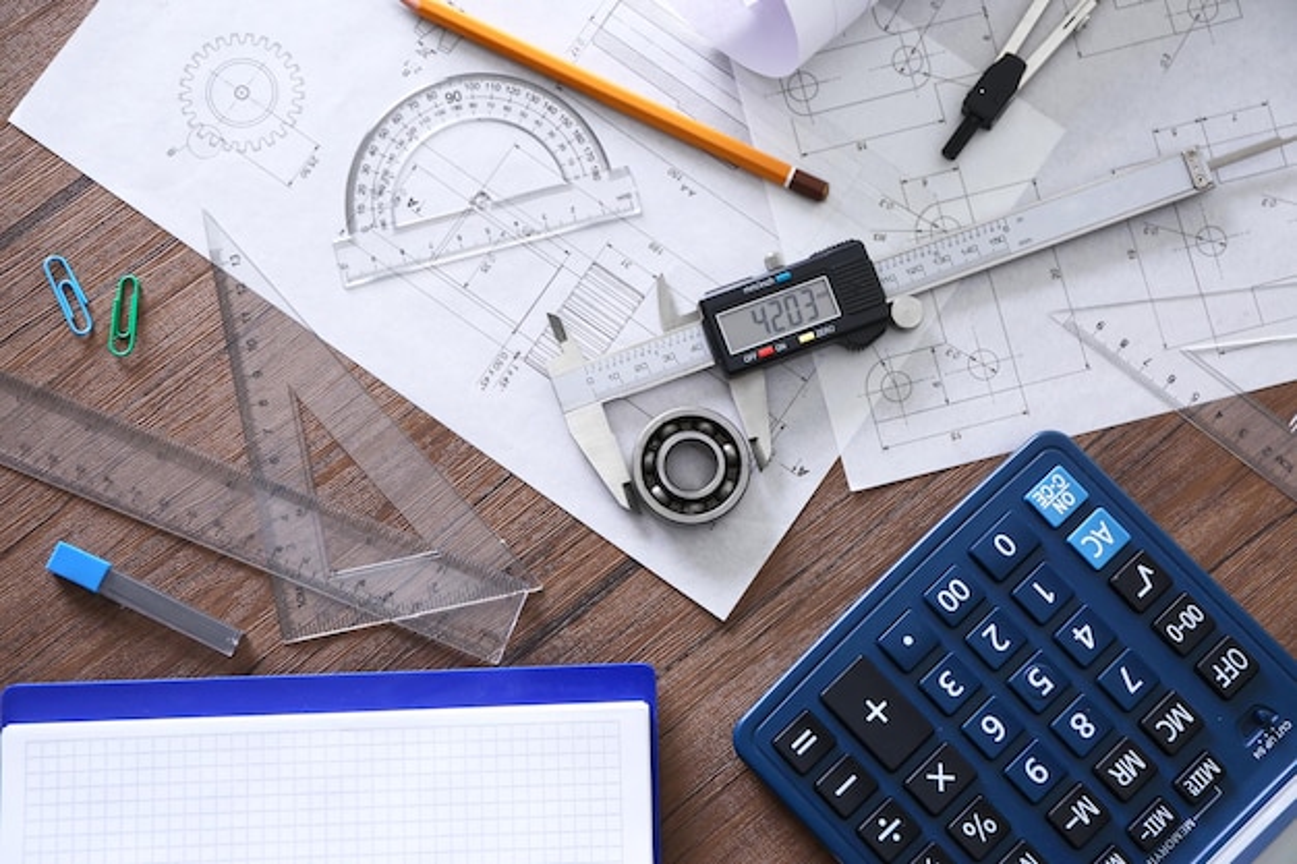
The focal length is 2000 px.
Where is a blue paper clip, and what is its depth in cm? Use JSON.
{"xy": [69, 295], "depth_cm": 69.3}
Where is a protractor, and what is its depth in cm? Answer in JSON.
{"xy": [473, 177], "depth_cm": 70.3}
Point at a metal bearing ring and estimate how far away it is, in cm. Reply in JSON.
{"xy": [690, 465], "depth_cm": 69.4}
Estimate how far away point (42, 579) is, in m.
0.68
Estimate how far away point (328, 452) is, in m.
0.69
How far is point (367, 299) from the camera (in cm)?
69.7
